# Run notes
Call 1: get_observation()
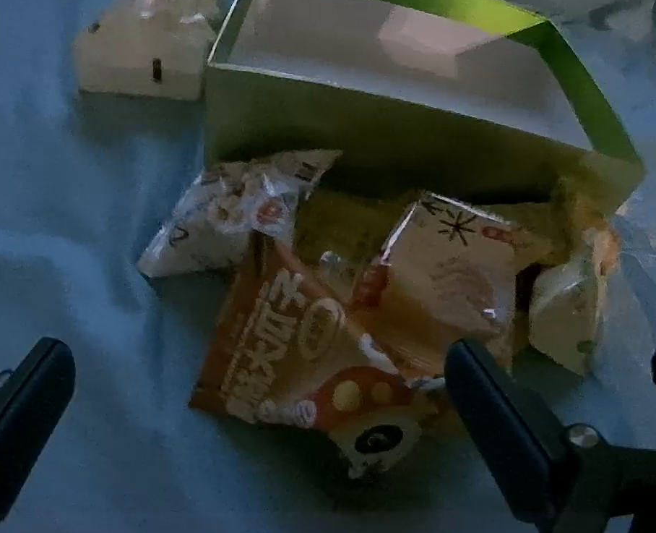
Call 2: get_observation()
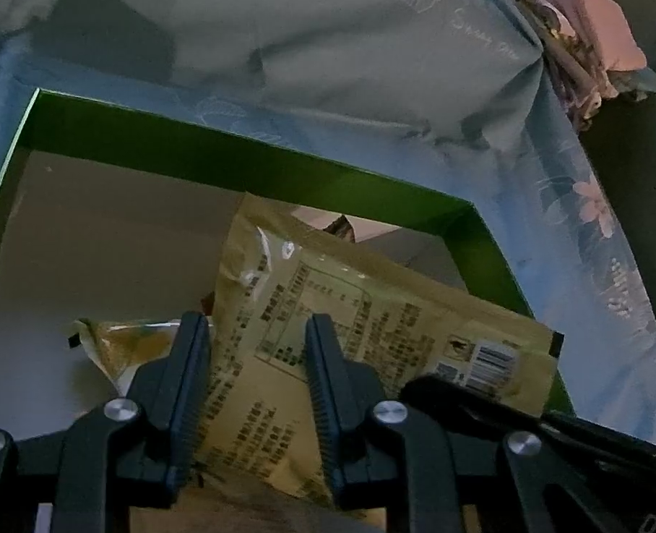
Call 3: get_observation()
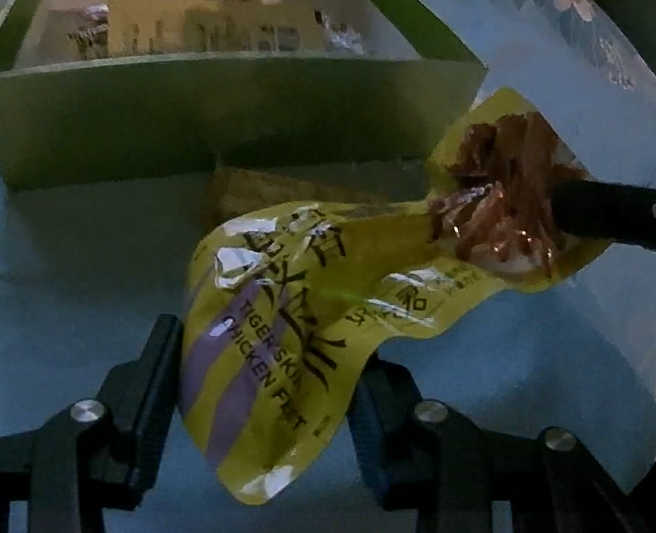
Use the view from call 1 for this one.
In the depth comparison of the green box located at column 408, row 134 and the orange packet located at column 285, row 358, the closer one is the orange packet.
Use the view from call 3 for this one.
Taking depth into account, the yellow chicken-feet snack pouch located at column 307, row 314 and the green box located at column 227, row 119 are 128 mm apart.
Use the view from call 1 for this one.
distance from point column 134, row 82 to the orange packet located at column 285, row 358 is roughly 209 mm
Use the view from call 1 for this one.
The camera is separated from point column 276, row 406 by 154 mm.
